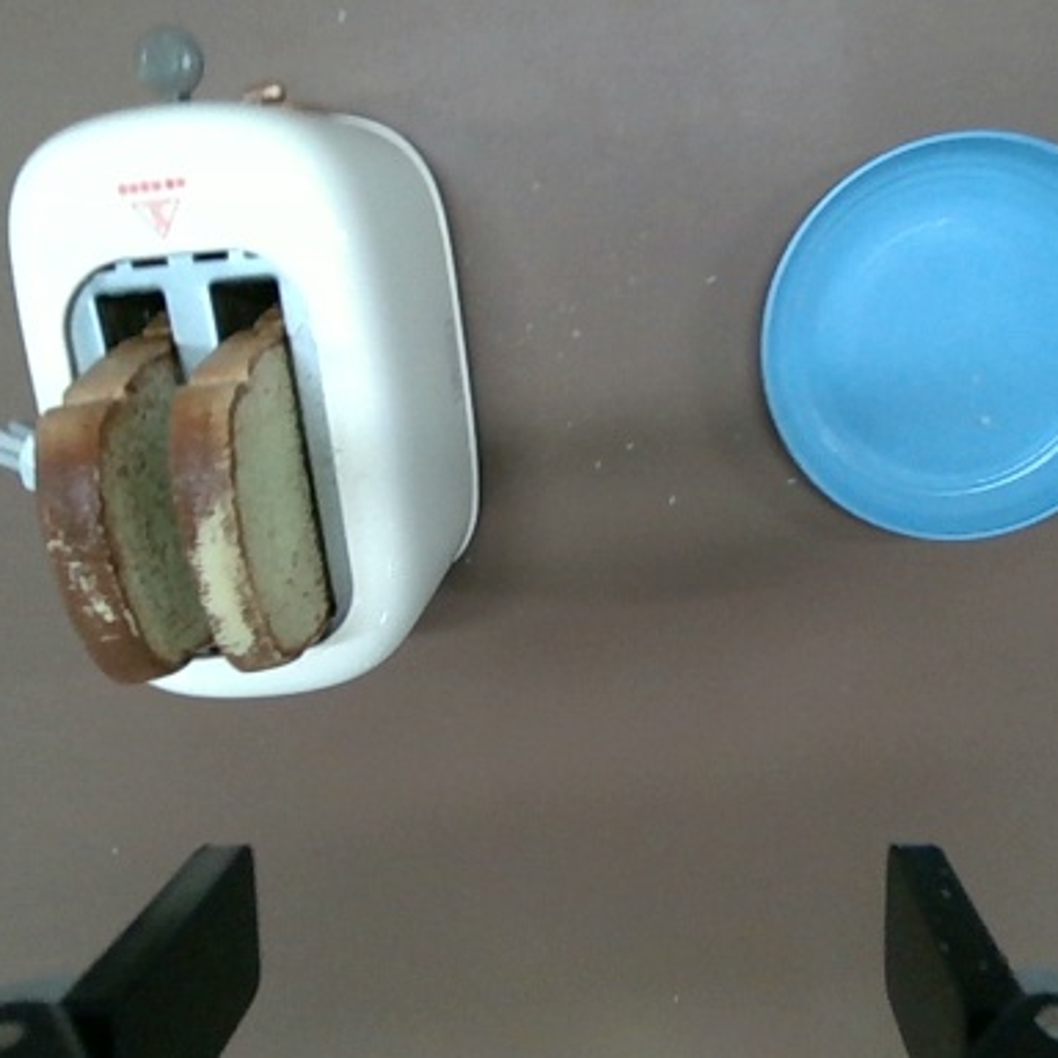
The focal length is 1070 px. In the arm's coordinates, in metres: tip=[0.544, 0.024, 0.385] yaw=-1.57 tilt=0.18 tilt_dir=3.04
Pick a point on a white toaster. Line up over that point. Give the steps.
White toaster: at (373, 343)
Spot straight below the gripper: (635, 379)
Error right in the image ≈ -0.091 m
Error up in the image ≈ 0.044 m
Image right, in the arm's axes = (cos(yaw), sin(yaw)) = (cos(-1.57), sin(-1.57)) = (0.001, -1.000)
Image up, in the arm's axes = (-sin(yaw), cos(yaw)) = (1.000, 0.001)
Move = error right × image right + error up × image up = -0.091 × (0.001, -1.000) + 0.044 × (1.000, 0.001) = (0.044, 0.091) m
Target = tip + move = (0.544, 0.024) + (0.044, 0.091) = (0.588, 0.115) m
Distance to move = √(0.044² + 0.091²) = 0.101 m
Lined up to begin with (within 0.02 m)? 0.101 ≥ 0.02, so no
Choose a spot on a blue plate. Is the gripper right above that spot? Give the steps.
Blue plate: at (965, 332)
Spot straight below the gripper: (635, 379)
Error right in the image ≈ 0.165 m
Error up in the image ≈ 0.023 m
Image right, in the arm's axes = (cos(yaw), sin(yaw)) = (cos(-1.57), sin(-1.57)) = (0.001, -1.000)
Image up, in the arm's axes = (-sin(yaw), cos(yaw)) = (1.000, 0.001)
Move = error right × image right + error up × image up = 0.165 × (0.001, -1.000) + 0.023 × (1.000, 0.001) = (0.023, -0.165) m
Target = tip + move = (0.544, 0.024) + (0.023, -0.165) = (0.567, -0.141) m
Distance to move = √(0.023² + (-0.165)²) = 0.167 m
Lined up (within 0.02 m)? 0.167 ≥ 0.02, so no
